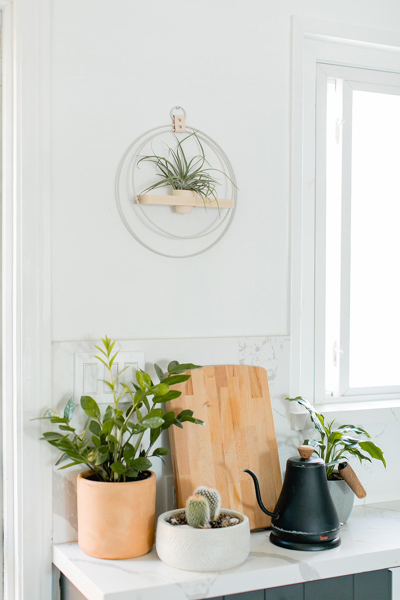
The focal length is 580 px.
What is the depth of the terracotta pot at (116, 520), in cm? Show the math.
Edges: (89, 470), (89, 555)
True span ≈ 18.7 cm
Span in pixels = 555 - 470 = 85 px
Depth = focal length · true span / span in pixels = 580 · 18.7 / 85 = 127.6 cm
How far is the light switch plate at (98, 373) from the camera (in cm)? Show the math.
Edges: (74, 369), (144, 369)
True span ≈ 17.3 cm
Span in pixels = 144 - 74 = 70 px
Depth = focal length · true span / span in pixels = 580 · 17.3 / 70 = 143.3 cm
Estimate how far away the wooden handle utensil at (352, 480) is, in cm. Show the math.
Edges: (340, 462), (363, 498)
True span ≈ 10.7 cm
Span in pixels = √((363 - 340)² + (498 - 462)²) = 43 px
Depth = focal length · true span / span in pixels = 580 · 10.7 / 43 = 144.3 cm
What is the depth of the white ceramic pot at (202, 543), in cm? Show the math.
Edges: (155, 539), (250, 540)
True span ≈ 19.6 cm
Span in pixels = √((250 - 155)² + (540 - 539)²) = 95 px
Depth = focal length · true span / span in pixels = 580 · 19.6 / 95 = 119.7 cm
